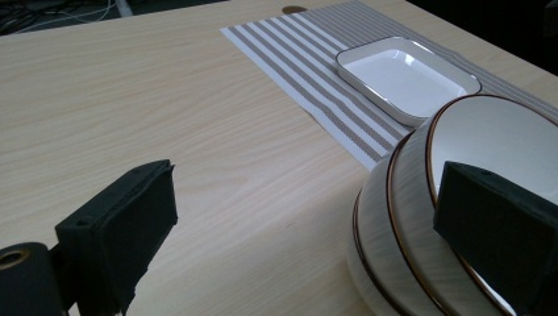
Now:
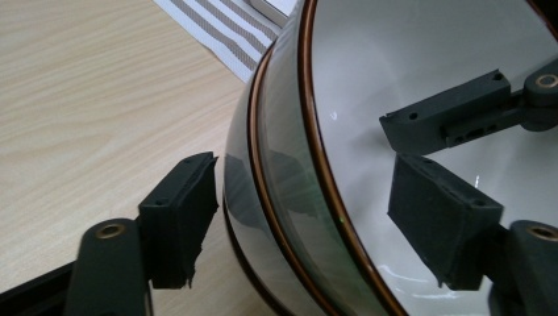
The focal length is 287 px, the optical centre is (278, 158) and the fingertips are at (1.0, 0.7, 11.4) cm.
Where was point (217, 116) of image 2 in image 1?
[319, 168]
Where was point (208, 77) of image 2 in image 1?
[310, 136]
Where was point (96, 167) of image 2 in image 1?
[239, 201]
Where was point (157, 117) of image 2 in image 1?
[276, 166]
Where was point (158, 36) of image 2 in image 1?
[271, 102]
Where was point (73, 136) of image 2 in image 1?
[222, 177]
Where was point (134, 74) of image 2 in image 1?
[258, 132]
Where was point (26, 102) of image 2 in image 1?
[191, 150]
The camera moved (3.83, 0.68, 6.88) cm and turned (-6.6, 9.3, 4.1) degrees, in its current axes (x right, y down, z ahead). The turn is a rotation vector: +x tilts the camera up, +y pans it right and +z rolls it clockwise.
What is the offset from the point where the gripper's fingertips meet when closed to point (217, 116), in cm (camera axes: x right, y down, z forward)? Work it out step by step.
In image 1: (319, 168)
Lens distortion: small
Corrected for the turn = (319, 168) rotated by (6.6, -9.3, -4.1) degrees = (272, 134)
Shift in x = 272 − 217 = 55 px
Pixels from centre = 272 − 278 = -6 px
Depth = (focal length × move right − pixels from centre × move ahead) / shift = (287 × 3.83 − (-6) × 6.88) / 55 = (1099.21 − (-41.28)) / 55 = 1140.49 / 55 = 20.7 cm
Right of the camera = (x − centre x) × depth / focal length = (217 − 278) × 20.7 / 287 = -4.4 cm
Down from the camera = (y − centre y) × depth / focal length = (116 − 158) × 20.7 / 287 = -3.0 cm
From the fingertips = (right, down, depth) − fingertips = (-4.4, -3.0, 20.7) − (1.0, 0.7, 11.4) = (-5.4, -3.7, 9.3) cm
Between the fingers? no
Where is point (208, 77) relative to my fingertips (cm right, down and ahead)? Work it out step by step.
In image 1: (310, 136)
Lens distortion: small
Corrected for the turn = (310, 136) rotated by (6.6, -9.3, -4.1) degrees = (261, 102)
Shift in x = 261 − 208 = 53 px
Pixels from centre = 261 − 278 = -17 px
Depth = (focal length × move right − pixels from centre × move ahead) / shift = (287 × 3.83 − (-17) × 6.88) / 53 = (1099.21 − (-116.96)) / 53 = 1216.17 / 53 = 22.9 cm
Right of the camera = (x − centre x) × depth / focal length = (208 − 278) × 22.9 / 287 = -5.6 cm
Down from the camera = (y − centre y) × depth / focal length = (77 − 158) × 22.9 / 287 = -6.5 cm
From the fingertips = (right, down, depth) − fingertips = (-5.6, -6.5, 22.9) − (1.0, 0.7, 11.4) = (-6.6, -7.2, 11.5) cm
Between the fingers? no
